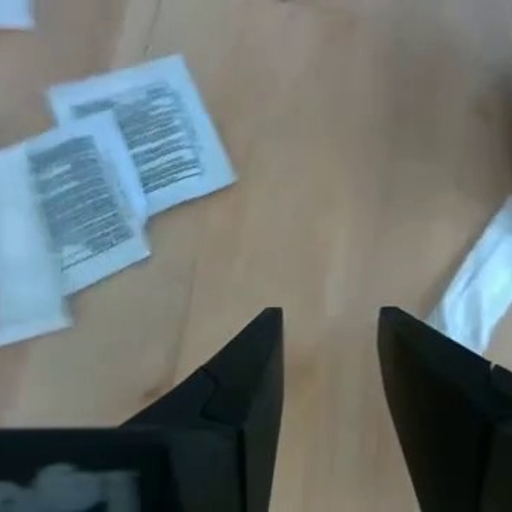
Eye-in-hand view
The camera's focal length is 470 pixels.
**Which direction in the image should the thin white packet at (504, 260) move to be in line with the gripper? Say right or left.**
Left

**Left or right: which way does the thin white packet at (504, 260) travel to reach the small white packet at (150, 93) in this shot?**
Left

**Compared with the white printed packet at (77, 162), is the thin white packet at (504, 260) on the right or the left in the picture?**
Right

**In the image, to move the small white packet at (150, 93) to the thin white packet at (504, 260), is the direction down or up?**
Down

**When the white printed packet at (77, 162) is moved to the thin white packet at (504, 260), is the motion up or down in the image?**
Down

